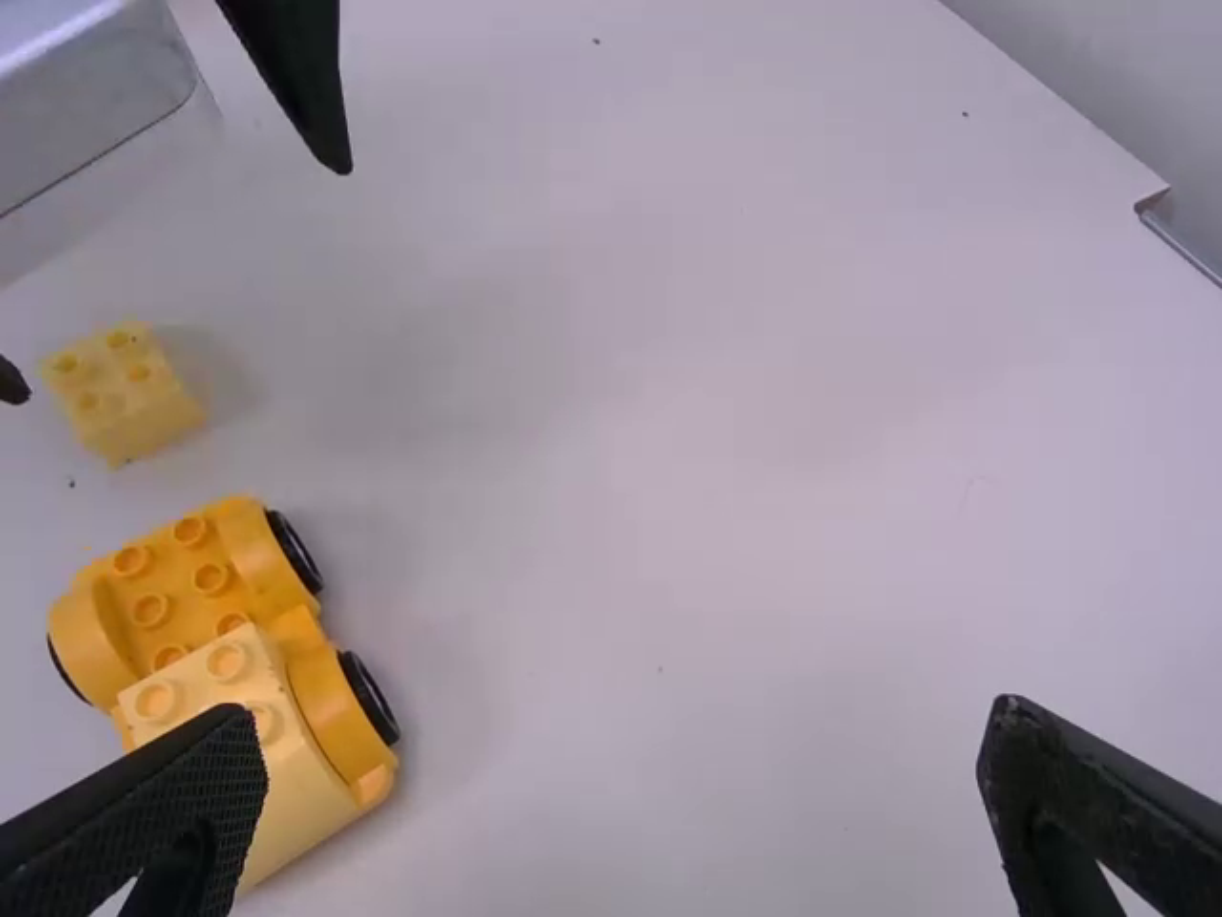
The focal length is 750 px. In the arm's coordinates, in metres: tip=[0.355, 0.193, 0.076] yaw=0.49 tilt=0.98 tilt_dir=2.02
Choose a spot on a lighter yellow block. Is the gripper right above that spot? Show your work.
Lighter yellow block: at (239, 667)
Going straight down, the gripper lands at: (595, 824)
Gap right in the image: about -0.080 m
Gap up in the image: about 0.028 m
Image right, in the arm's axes = (cos(yaw), sin(yaw)) = (cos(0.49), sin(0.49)) = (0.882, 0.471)
Image up, in the arm's axes = (-sin(yaw), cos(yaw)) = (-0.471, 0.882)
Move = gap right * image right + gap up * image up = -0.080 * (0.882, 0.471) + 0.028 * (-0.471, 0.882) = (-0.084, -0.013) m
New position = tip + move = (0.355, 0.193) + (-0.084, -0.013) = (0.271, 0.180) m
Distance to move = sqrt((-0.084)^2 + (-0.013)^2) = 0.085 m
Lined up (within 0.02 m)? 0.085 >= 0.02, so no
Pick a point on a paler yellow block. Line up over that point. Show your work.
Paler yellow block: at (117, 386)
Going straight down, the gripper lands at: (595, 824)
Gap right in the image: about -0.145 m
Gap up in the image: about 0.116 m
Image right, in the arm's axes = (cos(yaw), sin(yaw)) = (cos(0.49), sin(0.49)) = (0.882, 0.471)
Image up, in the arm's axes = (-sin(yaw), cos(yaw)) = (-0.471, 0.882)
Move = gap right * image right + gap up * image up = -0.145 * (0.882, 0.471) + 0.116 * (-0.471, 0.882) = (-0.183, 0.034) m
New position = tip + move = (0.355, 0.193) + (-0.183, 0.034) = (0.172, 0.227) m
Distance to move = sqrt((-0.183)^2 + 0.034^2) = 0.186 m
Already lined up (within 0.02 m)? 0.186 >= 0.02, so no
